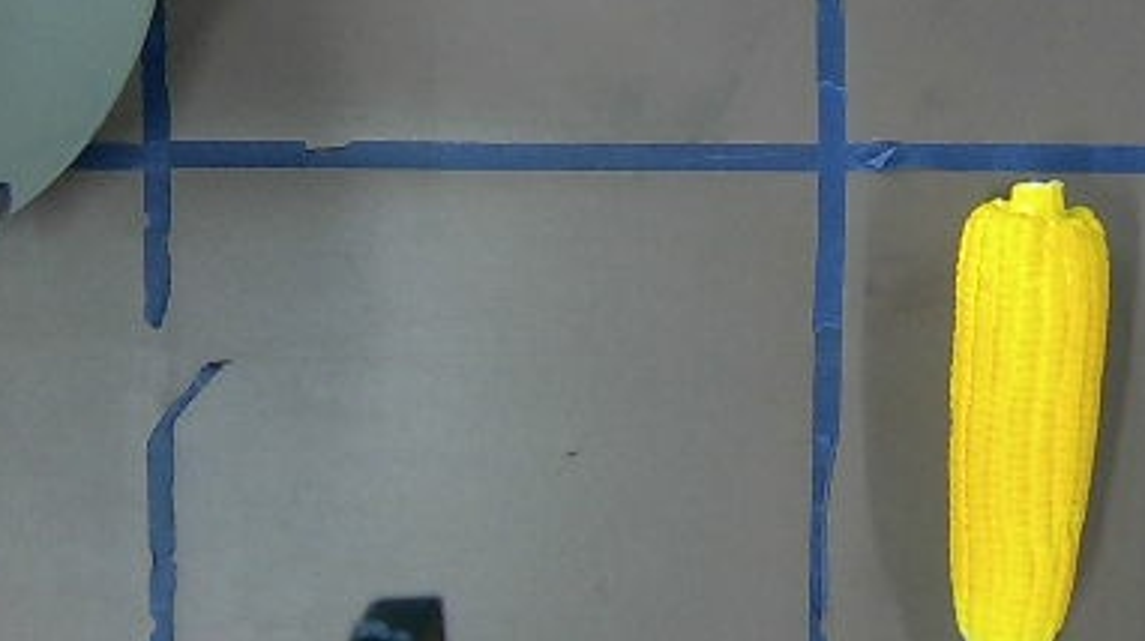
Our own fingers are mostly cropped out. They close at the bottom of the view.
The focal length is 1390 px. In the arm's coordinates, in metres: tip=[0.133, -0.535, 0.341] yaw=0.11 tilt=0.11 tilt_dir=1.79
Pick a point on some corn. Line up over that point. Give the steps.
Corn: at (1029, 327)
Going straight down, the gripper lands at: (813, 290)
Offset right in the image ~ 0.069 m
Offset up in the image ~ -0.009 m
Image right, in the arm's axes = (cos(yaw), sin(yaw)) = (cos(0.11), sin(0.11)) = (0.994, 0.110)
Image up, in the arm's axes = (-sin(yaw), cos(yaw)) = (-0.110, 0.994)
Move = offset right * image right + offset up * image up = 0.069 * (0.994, 0.110) + (-0.009) * (-0.110, 0.994) = (0.070, -0.001) m
New position = tip + move = (0.133, -0.535) + (0.070, -0.001) = (0.203, -0.536) m
Distance to move = sqrt(0.070**2 + (-0.001)**2) = 0.070 m
Already lined up (within 0.02 m)? 0.070 >= 0.02, so no
